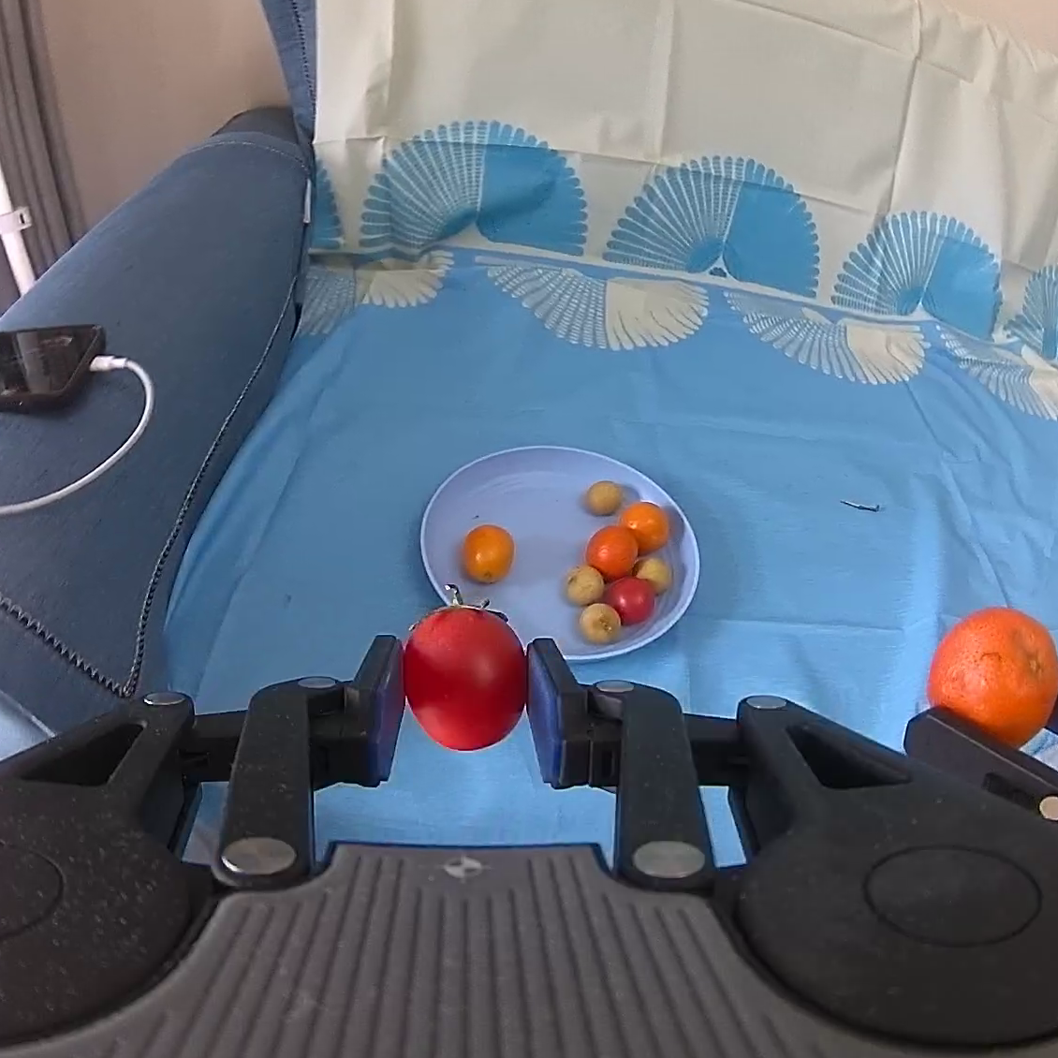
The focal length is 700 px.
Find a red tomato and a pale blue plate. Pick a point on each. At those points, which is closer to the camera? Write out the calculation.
Red tomato: pixel (464, 655), depth ≈ 14.1 cm
Pale blue plate: pixel (526, 491), depth ≈ 53.8 cm
Compare the depths: 14.1 < 53.8
Closer to the camera: red tomato
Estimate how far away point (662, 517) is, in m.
0.49
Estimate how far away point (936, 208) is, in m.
0.69
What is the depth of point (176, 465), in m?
0.46
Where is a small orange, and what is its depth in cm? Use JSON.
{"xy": [994, 668], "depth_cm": 12.6}
